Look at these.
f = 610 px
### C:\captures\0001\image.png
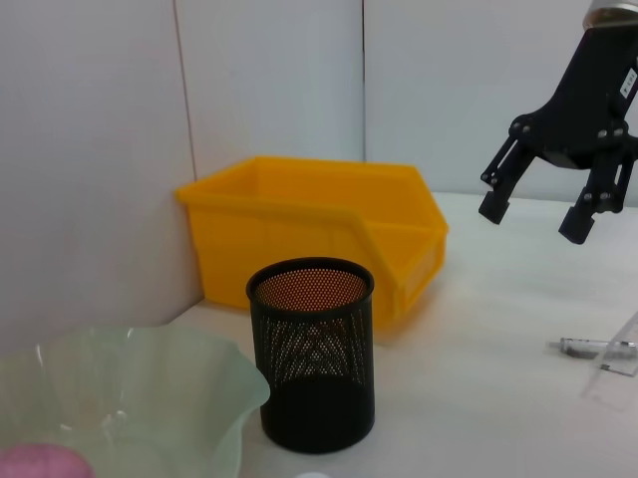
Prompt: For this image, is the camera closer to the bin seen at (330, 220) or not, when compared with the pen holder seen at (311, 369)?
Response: No

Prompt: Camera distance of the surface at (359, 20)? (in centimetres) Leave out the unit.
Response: 86.4

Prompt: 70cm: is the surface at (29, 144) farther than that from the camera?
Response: No

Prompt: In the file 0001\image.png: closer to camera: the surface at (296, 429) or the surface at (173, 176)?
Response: surface at (296, 429)

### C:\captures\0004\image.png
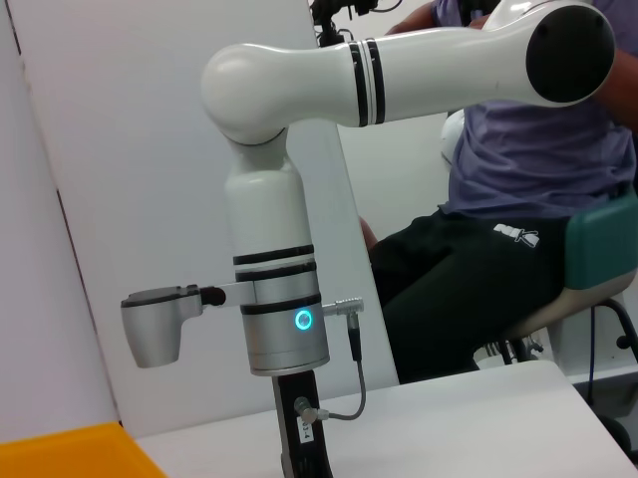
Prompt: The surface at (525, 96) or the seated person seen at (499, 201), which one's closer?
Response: surface at (525, 96)

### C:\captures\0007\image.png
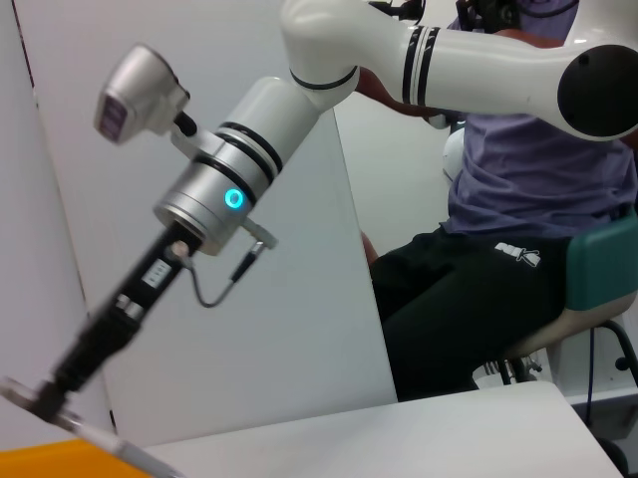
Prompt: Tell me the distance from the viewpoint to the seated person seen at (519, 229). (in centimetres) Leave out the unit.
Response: 110.8

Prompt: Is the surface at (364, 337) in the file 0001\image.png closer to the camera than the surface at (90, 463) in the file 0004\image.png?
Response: Yes

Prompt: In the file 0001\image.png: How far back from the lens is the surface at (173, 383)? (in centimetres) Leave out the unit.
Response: 44.0

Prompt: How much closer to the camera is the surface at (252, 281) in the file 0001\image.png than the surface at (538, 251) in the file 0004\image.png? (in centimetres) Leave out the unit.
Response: 63.6

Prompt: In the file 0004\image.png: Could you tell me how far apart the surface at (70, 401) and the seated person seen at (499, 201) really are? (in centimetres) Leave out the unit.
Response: 78.7

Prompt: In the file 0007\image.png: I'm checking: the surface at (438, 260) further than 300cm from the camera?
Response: No

